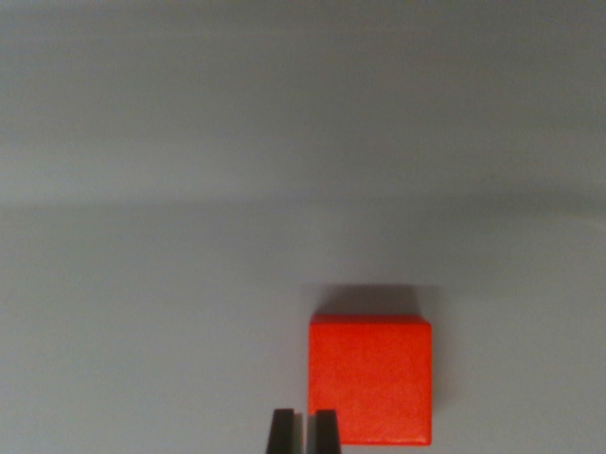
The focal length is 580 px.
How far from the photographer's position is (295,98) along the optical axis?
0.230m

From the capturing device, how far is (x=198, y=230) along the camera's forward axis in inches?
9.10

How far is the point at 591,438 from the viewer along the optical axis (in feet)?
0.746

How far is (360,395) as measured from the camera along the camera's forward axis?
0.208 metres

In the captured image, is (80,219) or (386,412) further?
(80,219)

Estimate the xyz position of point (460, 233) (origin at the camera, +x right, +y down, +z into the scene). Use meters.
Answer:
(0.061, 0.000, 0.229)

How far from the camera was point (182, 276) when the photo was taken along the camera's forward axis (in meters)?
0.231

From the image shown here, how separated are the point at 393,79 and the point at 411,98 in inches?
0.41

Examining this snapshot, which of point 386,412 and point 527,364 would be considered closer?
point 386,412

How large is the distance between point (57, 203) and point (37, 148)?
23mm

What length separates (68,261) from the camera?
0.232 m

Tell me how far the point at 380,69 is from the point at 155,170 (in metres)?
0.098

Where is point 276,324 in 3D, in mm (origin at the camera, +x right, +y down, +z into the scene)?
(-12, 37, 230)

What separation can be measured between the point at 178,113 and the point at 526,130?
0.137 meters

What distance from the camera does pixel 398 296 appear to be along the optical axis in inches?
9.03

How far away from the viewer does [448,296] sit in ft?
0.751

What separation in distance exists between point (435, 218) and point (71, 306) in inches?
5.85

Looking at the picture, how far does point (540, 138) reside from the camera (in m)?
0.228

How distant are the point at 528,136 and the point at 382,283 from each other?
81 millimetres

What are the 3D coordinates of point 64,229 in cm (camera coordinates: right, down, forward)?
(-9.6, -0.2, 23.2)

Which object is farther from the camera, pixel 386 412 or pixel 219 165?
pixel 219 165
